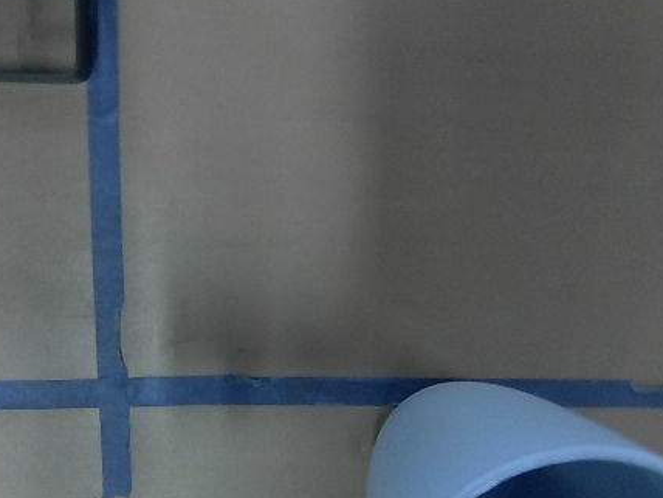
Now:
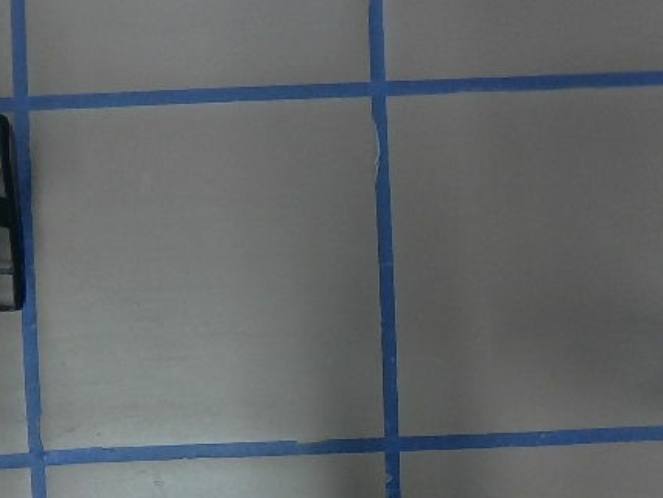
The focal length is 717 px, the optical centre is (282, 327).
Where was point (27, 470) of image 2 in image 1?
[93, 414]
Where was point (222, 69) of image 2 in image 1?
out of view
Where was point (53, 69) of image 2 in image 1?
out of view
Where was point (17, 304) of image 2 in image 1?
[81, 70]
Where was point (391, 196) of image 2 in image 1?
out of view
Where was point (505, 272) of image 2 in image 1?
out of view
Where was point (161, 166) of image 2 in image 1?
out of view
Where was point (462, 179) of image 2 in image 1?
out of view
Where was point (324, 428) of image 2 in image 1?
out of view
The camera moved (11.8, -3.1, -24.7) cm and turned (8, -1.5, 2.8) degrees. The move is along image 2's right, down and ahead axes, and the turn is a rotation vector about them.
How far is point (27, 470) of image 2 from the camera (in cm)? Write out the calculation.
In image 1: (93, 414)
Lens distortion: small
With the camera's turn undone = (93, 414) rotated by (-8, 1.5, -2.8) degrees = (115, 526)
Shift in x = 115 - 27 = 88 px
Pixels from centre = 115 - 282 = -167 px
Depth = (focal length × move right - pixels from centre × move ahead) / shift = (717 × 11.8 - (-167) × (-24.7)) / 88 = (8460.6 - 4124.9) / 88 = 4335.7 / 88 = 49.3 cm
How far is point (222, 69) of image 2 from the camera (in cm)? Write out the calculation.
In image 1: out of view, so can't triangulate
Estimated depth ≈ 47.9 cm
